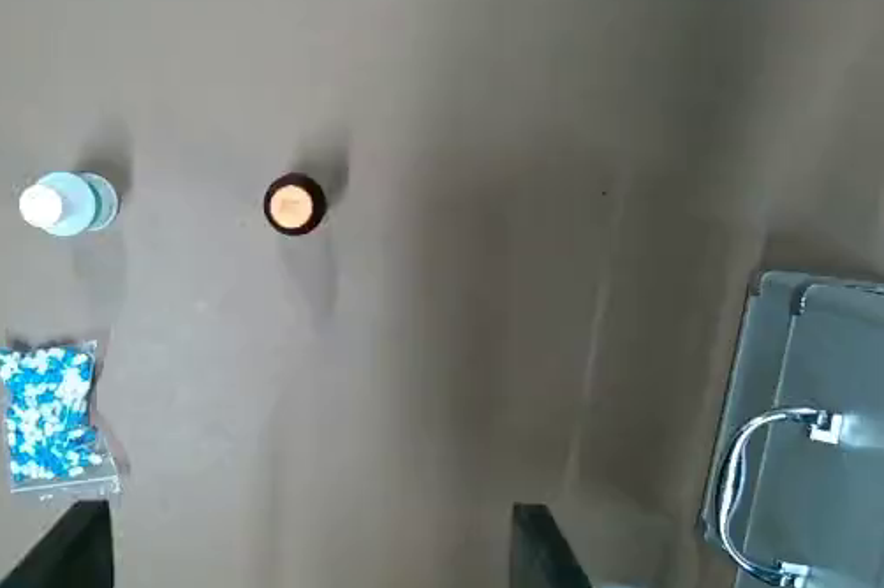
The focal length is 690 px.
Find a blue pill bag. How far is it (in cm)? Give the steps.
Pixel: (57, 449)
Edge pixels: (3, 429), (90, 416)
Size in the image = √((90 − 3)² + (429 − 416)²) = 88 px
Physical size ≈ 7.4 cm
Distance = focal length × physical size ÷ size in the image = 690 × 7.4 ÷ 88 = 58.0 cm
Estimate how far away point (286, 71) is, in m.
0.542
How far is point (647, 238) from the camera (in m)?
0.570
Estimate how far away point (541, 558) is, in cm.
11.5
